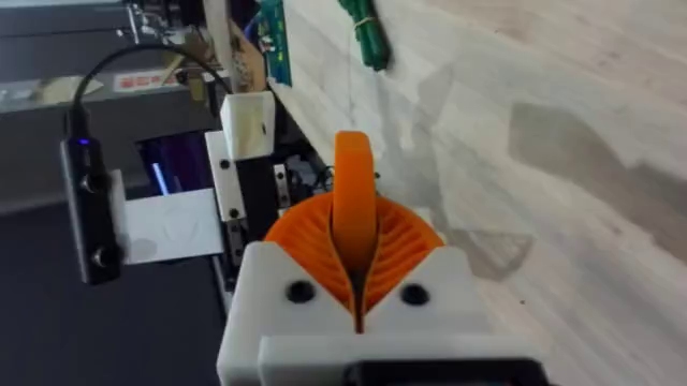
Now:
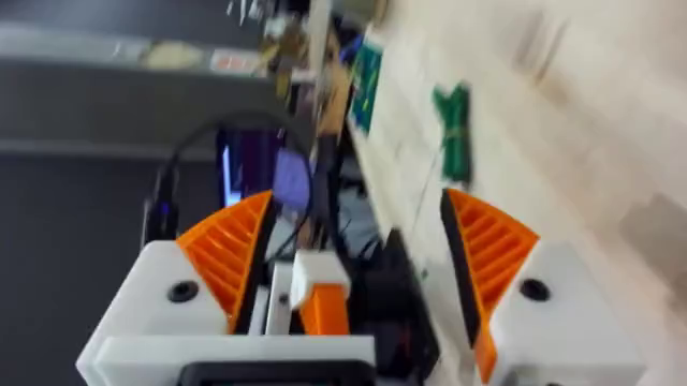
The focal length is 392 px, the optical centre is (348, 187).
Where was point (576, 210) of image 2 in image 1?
[482, 23]
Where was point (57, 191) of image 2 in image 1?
out of view
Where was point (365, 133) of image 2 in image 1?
[288, 83]
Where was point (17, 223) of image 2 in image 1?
out of view
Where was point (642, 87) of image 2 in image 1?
out of view
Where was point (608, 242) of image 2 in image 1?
[512, 33]
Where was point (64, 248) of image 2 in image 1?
out of view
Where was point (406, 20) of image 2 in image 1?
out of view
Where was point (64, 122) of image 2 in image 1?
out of view
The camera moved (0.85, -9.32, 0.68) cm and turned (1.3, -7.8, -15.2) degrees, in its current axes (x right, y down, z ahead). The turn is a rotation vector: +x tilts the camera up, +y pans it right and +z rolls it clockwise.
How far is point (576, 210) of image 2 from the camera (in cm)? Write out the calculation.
Same point in image 1: (482, 23)
Lens distortion: small
Without the rotation = (482, 23) rotated by (-1.3, 7.8, 15.2) degrees = (583, 73)
Shift in y = 73 - 210 = -137 px
Pixels from centre = 73 - 187 = -114 px
Depth = (focal length * move down - pixels from centre * move ahead) / shift = (392 * (-9.32) - (-114) * 0.68) / (-137) = (-3653.44 - (-77.52)) / (-137) = -3575.92 / (-137) = 26.1 cm
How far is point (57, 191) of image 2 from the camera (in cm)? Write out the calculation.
Same point in image 1: out of view, so can't triangulate
Depth ≈ 237.0 cm
